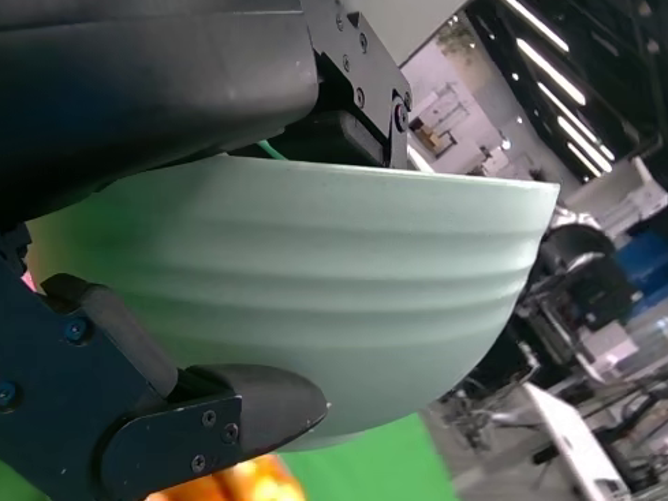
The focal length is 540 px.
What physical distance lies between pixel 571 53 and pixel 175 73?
6.402 metres

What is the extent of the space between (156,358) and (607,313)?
371.9 cm

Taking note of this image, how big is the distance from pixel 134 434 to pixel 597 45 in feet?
21.191

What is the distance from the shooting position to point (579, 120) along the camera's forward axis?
578.7 cm

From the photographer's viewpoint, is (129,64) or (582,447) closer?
(129,64)

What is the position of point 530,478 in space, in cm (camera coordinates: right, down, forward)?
(122.1, 141.7, 328.5)

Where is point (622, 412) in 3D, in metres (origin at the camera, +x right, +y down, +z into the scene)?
(2.460, 1.388, 4.520)

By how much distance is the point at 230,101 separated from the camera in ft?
0.220

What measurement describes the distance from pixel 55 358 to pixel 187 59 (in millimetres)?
42

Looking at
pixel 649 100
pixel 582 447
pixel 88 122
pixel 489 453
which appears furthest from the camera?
pixel 649 100

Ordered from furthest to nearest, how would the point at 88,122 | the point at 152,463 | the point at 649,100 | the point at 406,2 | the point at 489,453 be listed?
the point at 649,100
the point at 489,453
the point at 406,2
the point at 152,463
the point at 88,122

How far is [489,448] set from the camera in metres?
3.166

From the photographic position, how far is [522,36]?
5674 mm

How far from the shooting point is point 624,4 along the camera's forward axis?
15.878 feet

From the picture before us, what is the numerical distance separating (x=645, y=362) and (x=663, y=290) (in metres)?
0.831

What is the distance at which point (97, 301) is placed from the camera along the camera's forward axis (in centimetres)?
7.7

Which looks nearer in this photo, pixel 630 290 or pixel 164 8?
pixel 164 8

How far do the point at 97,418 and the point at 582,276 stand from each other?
3630mm

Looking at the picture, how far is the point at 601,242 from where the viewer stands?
1885mm

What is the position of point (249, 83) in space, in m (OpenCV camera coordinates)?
(-0.011, -0.021, 0.069)

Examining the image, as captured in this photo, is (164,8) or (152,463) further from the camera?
(152,463)

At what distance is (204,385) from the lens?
0.093 m

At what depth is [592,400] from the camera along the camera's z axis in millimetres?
4608
